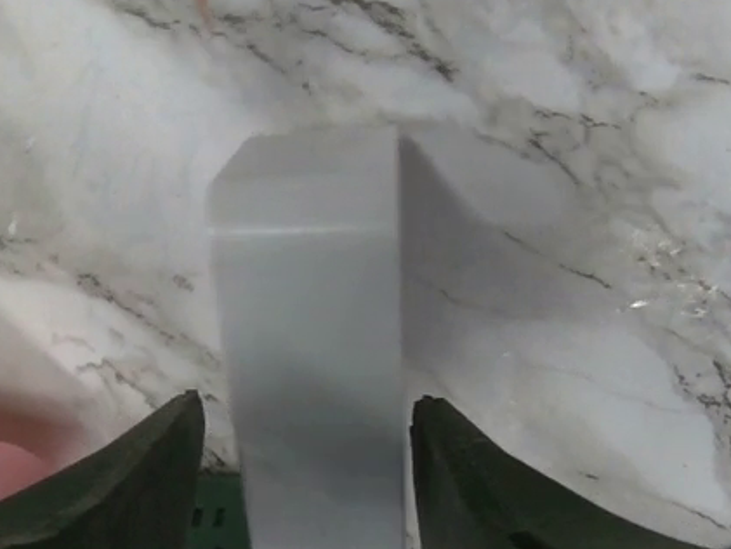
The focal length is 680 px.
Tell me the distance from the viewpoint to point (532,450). It's roughly 17.0 centimeters from the lens.
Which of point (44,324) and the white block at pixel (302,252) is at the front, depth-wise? The white block at pixel (302,252) is nearer.
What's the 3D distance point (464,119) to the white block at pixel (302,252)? About 5.5 centimeters, straight-line.
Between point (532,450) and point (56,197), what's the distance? Looks like 13.8 centimeters.
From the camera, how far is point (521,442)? I'd say 16.9 centimeters.
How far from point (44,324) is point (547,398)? 14.2 centimeters
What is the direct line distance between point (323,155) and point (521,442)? That's roughly 9.1 centimeters.
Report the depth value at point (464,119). Somewhere near 14.2 centimeters.
